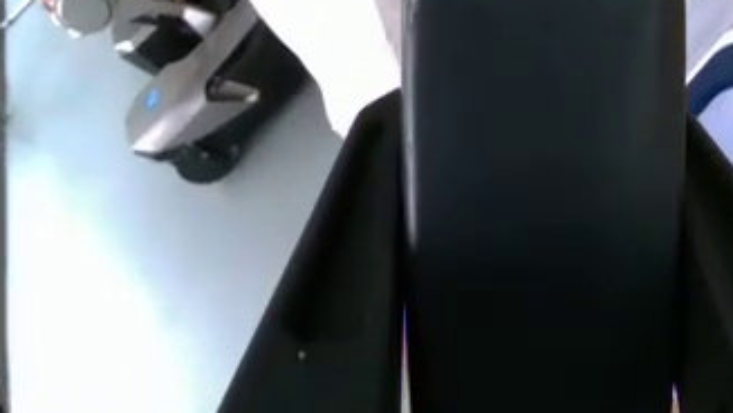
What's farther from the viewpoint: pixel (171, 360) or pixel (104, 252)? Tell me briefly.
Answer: Pixel (104, 252) is the more distant one.
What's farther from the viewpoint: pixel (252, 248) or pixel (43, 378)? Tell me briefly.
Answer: Pixel (43, 378) is the more distant one.
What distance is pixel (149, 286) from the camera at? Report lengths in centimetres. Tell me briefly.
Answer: About 173 cm from the camera.
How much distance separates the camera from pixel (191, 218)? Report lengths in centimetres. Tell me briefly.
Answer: Close to 173 cm.
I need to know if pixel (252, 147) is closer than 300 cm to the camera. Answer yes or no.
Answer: yes
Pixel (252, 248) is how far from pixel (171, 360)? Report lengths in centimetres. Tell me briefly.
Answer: ~29 cm
